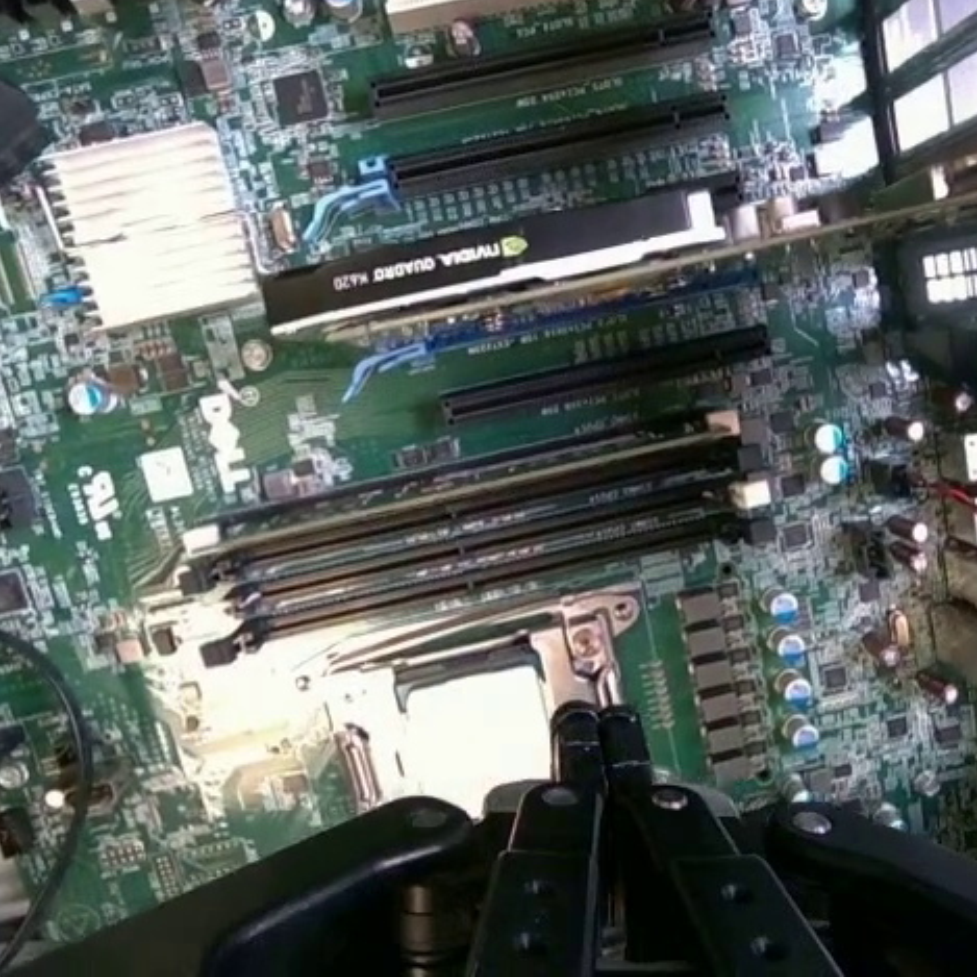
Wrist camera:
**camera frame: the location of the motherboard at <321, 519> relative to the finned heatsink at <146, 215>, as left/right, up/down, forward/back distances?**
47 millimeters right, 77 millimeters down, 9 millimeters back.

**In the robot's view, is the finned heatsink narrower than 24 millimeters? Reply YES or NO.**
NO.

